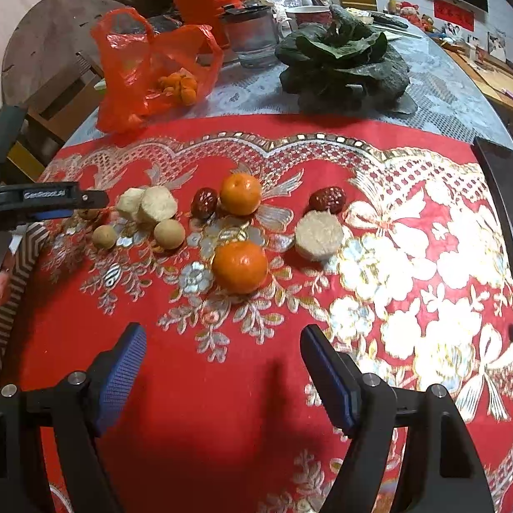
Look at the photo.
How far back from the lens is the red plastic bag seen at (135,61)? Give it in inches. Roughly is fine. Number only.
9

How far back from the lens is the shiny orange mandarin seen at (239,263)? Give it in inches. Roughly is fine. Number only.
6

3 in wide hole, the shiny orange mandarin seen at (239,263) pass or not
Yes.

